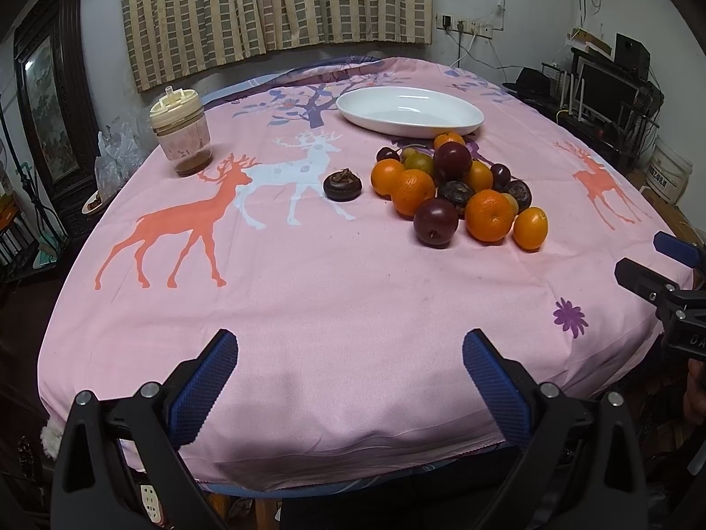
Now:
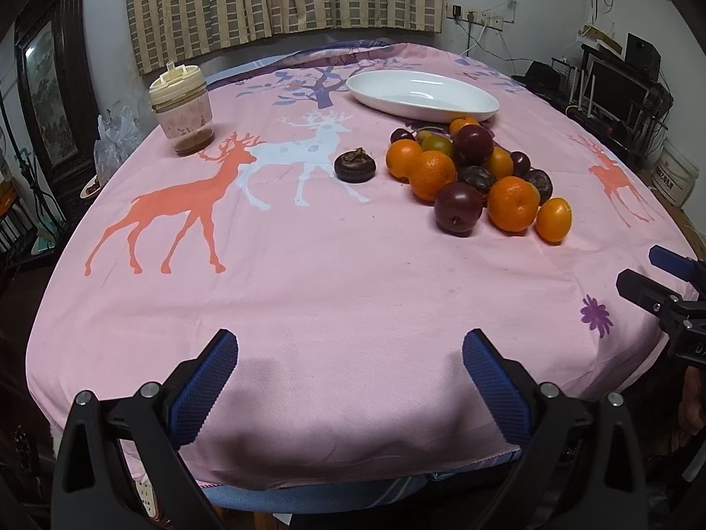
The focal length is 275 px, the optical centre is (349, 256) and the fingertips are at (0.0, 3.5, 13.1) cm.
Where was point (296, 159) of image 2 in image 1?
[289, 179]
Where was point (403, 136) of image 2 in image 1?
[387, 155]
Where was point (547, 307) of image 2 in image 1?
[519, 312]
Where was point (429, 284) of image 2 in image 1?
[406, 294]
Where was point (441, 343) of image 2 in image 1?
[416, 348]
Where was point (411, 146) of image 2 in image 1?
[394, 165]
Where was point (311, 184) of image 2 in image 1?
[302, 204]
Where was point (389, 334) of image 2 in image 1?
[370, 340]
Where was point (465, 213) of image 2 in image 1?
[441, 227]
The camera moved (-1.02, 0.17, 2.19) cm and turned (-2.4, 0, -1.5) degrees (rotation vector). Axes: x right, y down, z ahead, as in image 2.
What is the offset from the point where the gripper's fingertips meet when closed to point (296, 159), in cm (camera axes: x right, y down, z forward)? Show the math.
In image 1: (289, 179)
Lens distortion: small
Corrected for the turn = (289, 179) rotated by (2.4, 0, 1.5) degrees = (290, 165)
Disparity in x = 290 − 296 = -6 px, too small to triangulate
Estimated depth ≈ 28.4 cm
Right of the camera ≈ -5.8 cm
Down from the camera ≈ -10.6 cm
From the fingertips = (right, down, depth) − fingertips = (-5.8, -10.6, 28.4) − (0.0, 3.5, 13.1) = (-5.8, -14.1, 15.3) cm
Between the fingers? no
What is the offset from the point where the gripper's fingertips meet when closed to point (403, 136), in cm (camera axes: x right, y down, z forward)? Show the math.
In image 1: (387, 155)
Lens distortion: too large to triangulate
Estimated depth ≈ 27.8 cm
Right of the camera ≈ 5.9 cm
Down from the camera ≈ -13.2 cm
From the fingertips = (right, down, depth) − fingertips = (5.9, -13.2, 27.8) − (0.0, 3.5, 13.1) = (5.9, -16.7, 14.7) cm
Between the fingers? no
